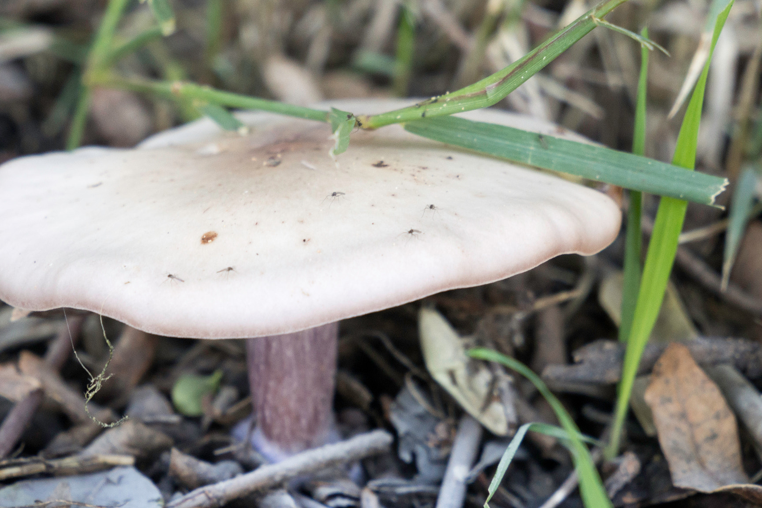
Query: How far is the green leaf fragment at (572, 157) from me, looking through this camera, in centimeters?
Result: 10.6 cm
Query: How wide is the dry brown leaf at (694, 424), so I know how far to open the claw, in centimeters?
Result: 1.1 cm
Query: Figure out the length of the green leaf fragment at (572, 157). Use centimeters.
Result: 4.6 cm
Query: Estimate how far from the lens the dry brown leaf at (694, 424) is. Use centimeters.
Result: 11.4 cm
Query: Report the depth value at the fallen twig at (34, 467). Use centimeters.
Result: 11.6 cm
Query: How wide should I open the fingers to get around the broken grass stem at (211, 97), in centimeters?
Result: 0.2 cm
